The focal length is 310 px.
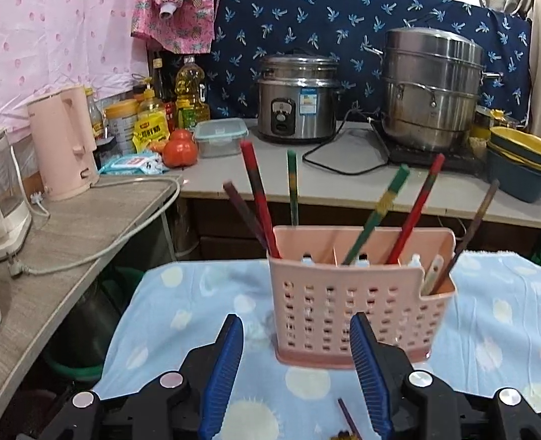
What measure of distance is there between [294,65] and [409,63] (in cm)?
30.5

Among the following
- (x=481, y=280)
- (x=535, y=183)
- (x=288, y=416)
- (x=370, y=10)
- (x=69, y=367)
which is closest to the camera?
(x=288, y=416)

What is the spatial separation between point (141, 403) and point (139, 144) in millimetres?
845

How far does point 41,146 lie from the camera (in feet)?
1.765

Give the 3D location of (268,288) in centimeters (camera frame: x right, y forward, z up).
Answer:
(-0.3, 41.5, -9.3)

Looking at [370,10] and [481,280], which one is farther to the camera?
[370,10]

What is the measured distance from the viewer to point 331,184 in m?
0.654

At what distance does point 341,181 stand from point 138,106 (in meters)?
0.602

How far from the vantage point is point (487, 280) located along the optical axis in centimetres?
36.5

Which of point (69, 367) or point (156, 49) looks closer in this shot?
point (69, 367)

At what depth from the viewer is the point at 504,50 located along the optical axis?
72.5cm

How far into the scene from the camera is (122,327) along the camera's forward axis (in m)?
0.374

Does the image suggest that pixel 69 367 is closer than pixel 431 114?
Yes

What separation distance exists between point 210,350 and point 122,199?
0.556 m

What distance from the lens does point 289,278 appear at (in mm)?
266

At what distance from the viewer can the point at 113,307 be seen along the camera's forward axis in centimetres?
61.0

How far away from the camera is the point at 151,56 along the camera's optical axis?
984 mm

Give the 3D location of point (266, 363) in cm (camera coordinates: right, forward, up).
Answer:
(-0.6, 32.4, -16.0)

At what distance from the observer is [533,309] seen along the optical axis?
0.315 meters

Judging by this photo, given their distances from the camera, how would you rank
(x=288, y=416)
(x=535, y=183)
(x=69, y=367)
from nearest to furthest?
(x=288, y=416) → (x=69, y=367) → (x=535, y=183)

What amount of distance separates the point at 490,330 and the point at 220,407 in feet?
1.271

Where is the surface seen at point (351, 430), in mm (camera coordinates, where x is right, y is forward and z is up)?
(76, 243, -204)

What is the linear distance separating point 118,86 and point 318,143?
703 mm
